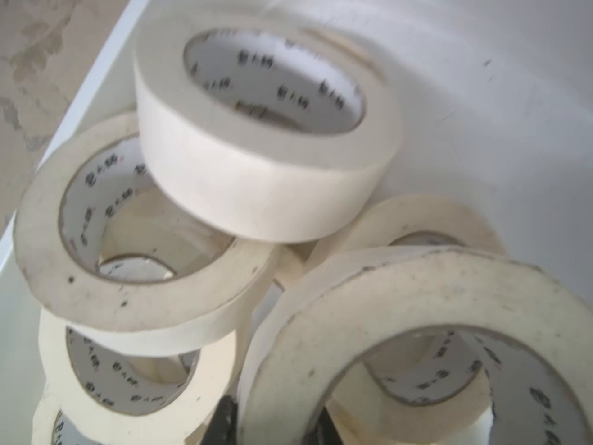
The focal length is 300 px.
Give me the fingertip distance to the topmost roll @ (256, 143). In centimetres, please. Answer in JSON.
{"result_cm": 8.3}
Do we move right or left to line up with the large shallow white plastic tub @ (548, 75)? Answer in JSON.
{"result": "right"}
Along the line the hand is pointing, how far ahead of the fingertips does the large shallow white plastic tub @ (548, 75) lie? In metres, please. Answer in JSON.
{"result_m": 0.155}
